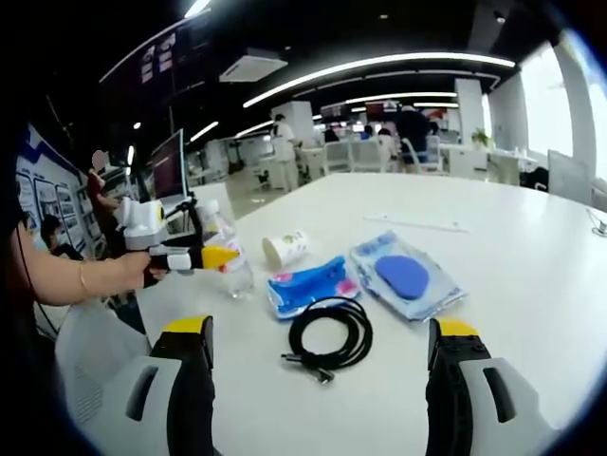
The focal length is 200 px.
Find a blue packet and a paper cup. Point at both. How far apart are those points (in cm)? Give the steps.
Blue packet: at (311, 283), depth: about 30.4 cm
Paper cup: at (284, 249), depth: about 37.0 cm
Offset across the image: about 7.1 cm
Depth offset = 37.0 - 30.4 = 6.6 cm
Total distance = sqrt(offset across the image^2 + depth offset^2) = sqrt(7.1^2 + 6.6^2) = 9.7 cm
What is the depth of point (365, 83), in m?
4.477
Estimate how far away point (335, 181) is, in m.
0.982
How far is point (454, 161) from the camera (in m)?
2.298
